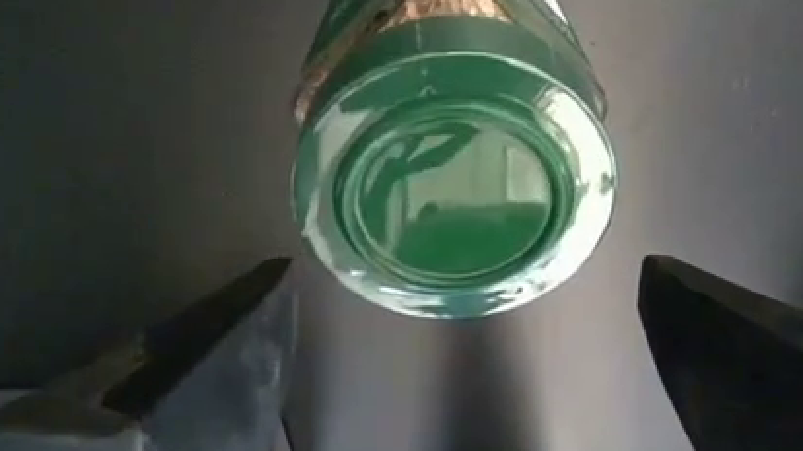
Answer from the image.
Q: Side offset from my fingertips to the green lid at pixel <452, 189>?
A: 0.6 centimeters to the left
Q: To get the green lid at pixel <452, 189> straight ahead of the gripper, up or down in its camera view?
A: Up
